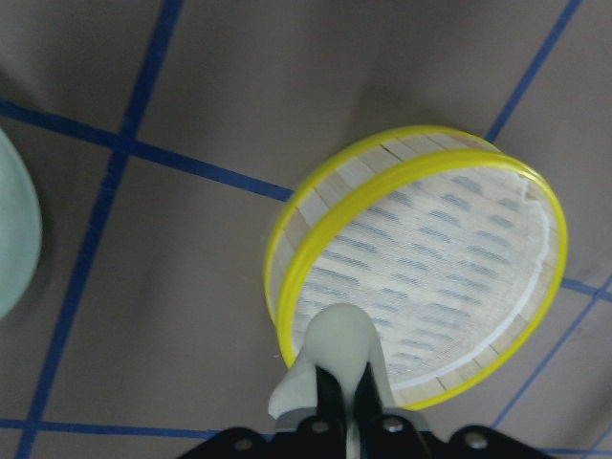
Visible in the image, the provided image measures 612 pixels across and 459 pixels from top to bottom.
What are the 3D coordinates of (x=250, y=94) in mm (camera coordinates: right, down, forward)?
(-36, -84, 271)

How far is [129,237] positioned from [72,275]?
46 millimetres

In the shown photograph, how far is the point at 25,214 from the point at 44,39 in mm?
95

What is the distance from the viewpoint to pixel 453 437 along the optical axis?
10.6 centimetres

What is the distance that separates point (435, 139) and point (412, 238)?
0.07 metres

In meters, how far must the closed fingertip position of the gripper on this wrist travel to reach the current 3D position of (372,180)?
0.13

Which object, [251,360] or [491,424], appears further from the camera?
[491,424]

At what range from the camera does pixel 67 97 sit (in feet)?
0.80

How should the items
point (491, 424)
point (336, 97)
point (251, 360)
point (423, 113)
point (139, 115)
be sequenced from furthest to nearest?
1. point (491, 424)
2. point (251, 360)
3. point (423, 113)
4. point (336, 97)
5. point (139, 115)

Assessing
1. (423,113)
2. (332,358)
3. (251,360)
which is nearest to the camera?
(332,358)

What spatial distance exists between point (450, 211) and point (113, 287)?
23.7 cm

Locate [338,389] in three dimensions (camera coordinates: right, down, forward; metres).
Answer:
(0.009, 0.049, 0.136)

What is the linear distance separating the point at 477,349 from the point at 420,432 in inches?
10.91

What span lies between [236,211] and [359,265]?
92 mm

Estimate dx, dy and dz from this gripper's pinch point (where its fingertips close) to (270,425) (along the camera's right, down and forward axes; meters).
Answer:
(-0.048, 0.123, 0.252)

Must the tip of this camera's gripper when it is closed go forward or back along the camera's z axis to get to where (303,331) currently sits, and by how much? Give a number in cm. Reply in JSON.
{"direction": "forward", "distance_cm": 15.3}

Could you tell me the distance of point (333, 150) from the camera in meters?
0.30

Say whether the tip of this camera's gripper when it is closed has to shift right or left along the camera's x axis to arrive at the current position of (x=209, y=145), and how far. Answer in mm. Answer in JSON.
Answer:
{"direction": "left", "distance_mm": 74}

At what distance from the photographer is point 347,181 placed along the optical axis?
27.1cm

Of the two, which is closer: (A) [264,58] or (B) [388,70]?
(A) [264,58]

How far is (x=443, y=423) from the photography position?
493mm

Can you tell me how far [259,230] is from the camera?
1.035ft

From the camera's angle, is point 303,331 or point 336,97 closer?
point 336,97

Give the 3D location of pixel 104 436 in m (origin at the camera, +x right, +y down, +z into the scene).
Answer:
(-0.167, 0.168, 0.362)

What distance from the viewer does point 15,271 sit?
26.1 cm

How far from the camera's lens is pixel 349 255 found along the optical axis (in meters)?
0.30

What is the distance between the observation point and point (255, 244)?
320 mm
